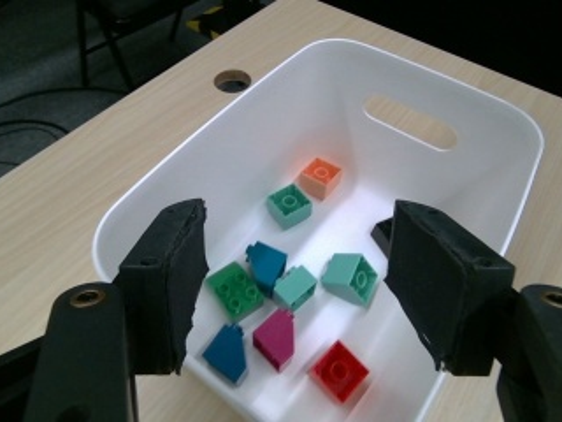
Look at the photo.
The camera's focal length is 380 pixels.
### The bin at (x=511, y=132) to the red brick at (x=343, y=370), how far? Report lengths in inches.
8.2

